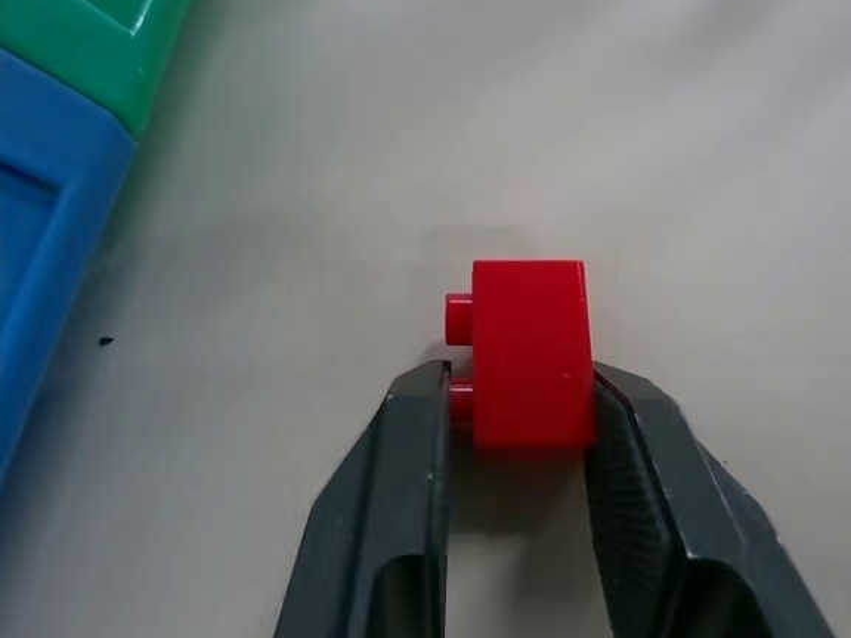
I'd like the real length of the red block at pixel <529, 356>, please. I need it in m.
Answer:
0.031 m
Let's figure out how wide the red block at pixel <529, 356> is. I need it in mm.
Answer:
18 mm
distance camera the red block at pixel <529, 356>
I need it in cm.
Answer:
8.8 cm
